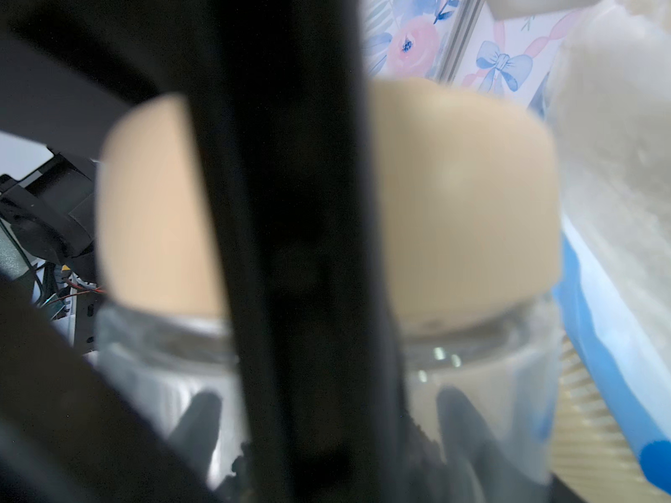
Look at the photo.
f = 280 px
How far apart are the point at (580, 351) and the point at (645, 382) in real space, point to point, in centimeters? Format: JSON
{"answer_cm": 1.8}
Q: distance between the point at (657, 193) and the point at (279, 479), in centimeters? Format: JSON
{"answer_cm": 13.9}
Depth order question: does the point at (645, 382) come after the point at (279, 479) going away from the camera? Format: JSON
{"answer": true}
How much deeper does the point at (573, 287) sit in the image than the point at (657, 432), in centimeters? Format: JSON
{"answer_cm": 2.6}
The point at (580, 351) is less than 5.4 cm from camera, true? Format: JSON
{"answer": false}
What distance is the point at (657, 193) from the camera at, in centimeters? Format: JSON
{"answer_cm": 9.3}
